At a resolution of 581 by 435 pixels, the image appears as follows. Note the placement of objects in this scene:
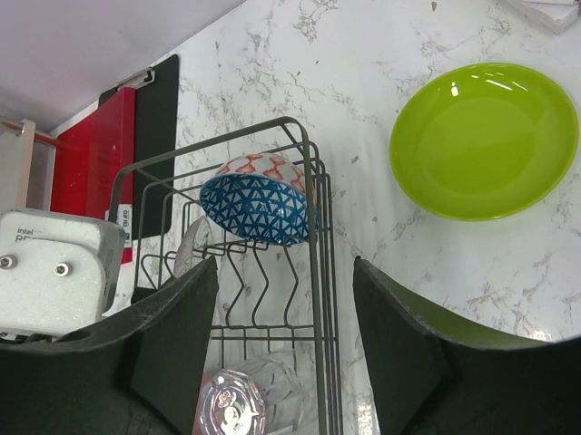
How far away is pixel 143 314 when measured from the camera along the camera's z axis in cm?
8.9

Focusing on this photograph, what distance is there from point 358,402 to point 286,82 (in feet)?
1.255

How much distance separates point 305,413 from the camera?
0.357m

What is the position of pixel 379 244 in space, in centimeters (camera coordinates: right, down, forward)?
(9.2, 2.6, 35.8)

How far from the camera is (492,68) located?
322 millimetres

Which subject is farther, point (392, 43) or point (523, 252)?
point (392, 43)

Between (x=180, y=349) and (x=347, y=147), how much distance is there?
0.337m

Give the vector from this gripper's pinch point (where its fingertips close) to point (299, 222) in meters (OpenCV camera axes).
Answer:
(0.013, -0.016, 0.223)

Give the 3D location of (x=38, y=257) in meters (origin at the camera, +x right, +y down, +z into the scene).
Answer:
(-0.093, 0.015, 0.131)

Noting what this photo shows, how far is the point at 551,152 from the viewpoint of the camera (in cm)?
29.2

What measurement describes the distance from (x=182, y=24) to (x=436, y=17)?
0.392m

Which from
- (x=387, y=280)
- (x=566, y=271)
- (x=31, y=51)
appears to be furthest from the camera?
(x=31, y=51)

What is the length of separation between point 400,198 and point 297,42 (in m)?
0.262

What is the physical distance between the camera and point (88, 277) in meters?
0.133

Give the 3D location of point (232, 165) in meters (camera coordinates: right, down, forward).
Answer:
(-0.048, -0.045, 0.305)

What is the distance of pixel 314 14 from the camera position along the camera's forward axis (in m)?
0.465

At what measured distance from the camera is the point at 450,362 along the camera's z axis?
0.201 ft

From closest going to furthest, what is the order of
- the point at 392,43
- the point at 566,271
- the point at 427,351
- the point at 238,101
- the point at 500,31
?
the point at 427,351 → the point at 566,271 → the point at 500,31 → the point at 392,43 → the point at 238,101

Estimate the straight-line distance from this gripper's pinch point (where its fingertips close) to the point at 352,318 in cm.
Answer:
23.2

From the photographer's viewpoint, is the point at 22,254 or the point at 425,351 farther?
the point at 22,254

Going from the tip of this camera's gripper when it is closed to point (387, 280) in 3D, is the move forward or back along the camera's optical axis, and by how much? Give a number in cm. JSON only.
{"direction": "back", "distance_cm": 3.4}

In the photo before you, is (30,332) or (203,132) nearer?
(30,332)

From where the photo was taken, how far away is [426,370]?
7.2 centimetres

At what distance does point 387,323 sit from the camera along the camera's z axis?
0.099 m

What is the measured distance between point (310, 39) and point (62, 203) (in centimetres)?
54.5

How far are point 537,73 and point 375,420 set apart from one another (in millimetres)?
340

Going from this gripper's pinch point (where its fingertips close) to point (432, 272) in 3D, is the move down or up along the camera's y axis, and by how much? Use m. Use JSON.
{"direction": "down", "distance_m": 0.030}
